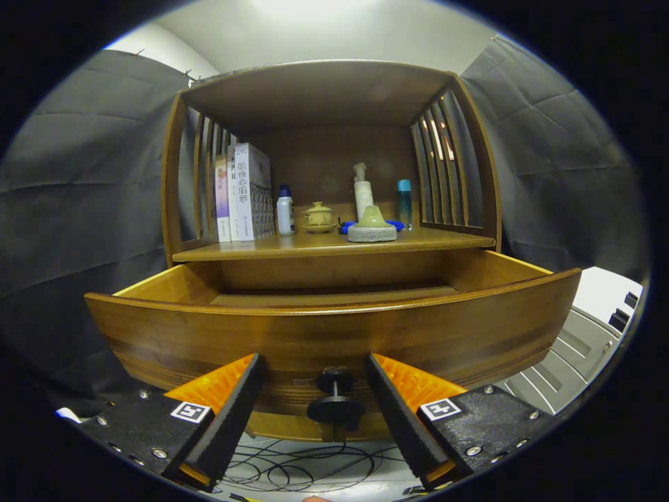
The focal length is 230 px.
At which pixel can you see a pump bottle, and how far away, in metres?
(363, 191), 0.562 metres

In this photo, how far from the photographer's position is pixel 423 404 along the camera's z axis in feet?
0.249

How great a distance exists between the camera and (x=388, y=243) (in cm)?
31.4

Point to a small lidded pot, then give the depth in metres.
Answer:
(318, 219), 0.532 metres

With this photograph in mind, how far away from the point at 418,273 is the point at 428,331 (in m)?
0.354

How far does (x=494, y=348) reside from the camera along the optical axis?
0.145 metres

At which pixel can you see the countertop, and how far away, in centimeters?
(319,246), 32.3 centimeters

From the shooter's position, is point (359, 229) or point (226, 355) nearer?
point (226, 355)

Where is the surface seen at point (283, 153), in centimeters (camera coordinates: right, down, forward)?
(-14.5, -33.9, 62.1)

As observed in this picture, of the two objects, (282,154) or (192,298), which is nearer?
(192,298)

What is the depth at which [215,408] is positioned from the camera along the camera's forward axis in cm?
6.9

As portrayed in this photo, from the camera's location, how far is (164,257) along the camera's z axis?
80.5 centimetres

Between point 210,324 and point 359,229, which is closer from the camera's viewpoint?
point 210,324

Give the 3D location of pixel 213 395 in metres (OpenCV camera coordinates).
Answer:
(-0.058, 0.082, 0.079)

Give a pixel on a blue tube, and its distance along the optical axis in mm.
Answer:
(403, 202), 556 mm

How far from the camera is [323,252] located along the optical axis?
1.021ft

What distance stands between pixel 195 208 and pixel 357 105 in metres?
0.480

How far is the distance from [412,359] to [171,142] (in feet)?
1.551

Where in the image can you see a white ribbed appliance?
(585, 341)

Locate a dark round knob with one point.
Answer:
[336,399]

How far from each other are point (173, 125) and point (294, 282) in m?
0.435

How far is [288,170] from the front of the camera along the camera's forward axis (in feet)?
2.072

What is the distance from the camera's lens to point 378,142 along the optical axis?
0.614 m
